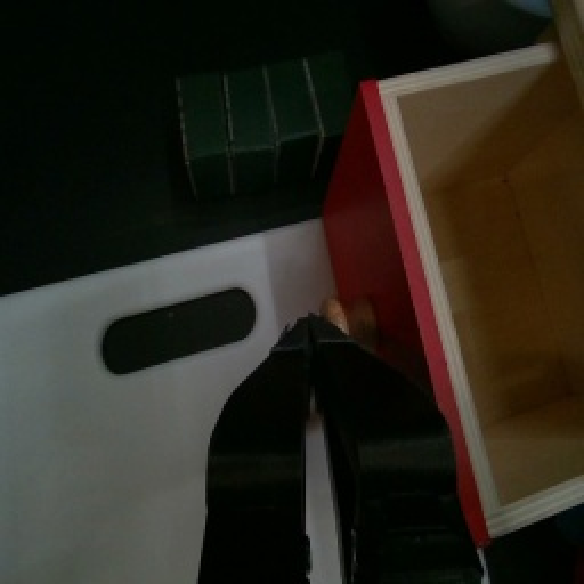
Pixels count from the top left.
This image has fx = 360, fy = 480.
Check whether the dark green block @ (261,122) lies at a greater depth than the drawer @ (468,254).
nope

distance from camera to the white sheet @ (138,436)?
0.186m

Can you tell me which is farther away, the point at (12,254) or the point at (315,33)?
the point at (315,33)

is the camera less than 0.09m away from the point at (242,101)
nope

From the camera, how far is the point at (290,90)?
0.186m

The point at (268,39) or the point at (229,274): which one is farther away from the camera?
the point at (268,39)

